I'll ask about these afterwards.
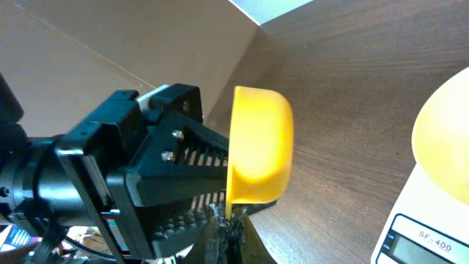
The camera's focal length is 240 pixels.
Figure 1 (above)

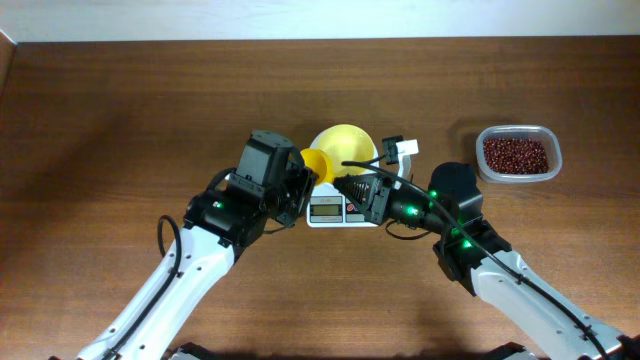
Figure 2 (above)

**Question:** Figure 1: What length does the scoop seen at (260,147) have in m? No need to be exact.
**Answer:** 0.05 m

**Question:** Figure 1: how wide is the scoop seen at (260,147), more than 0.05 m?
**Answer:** no

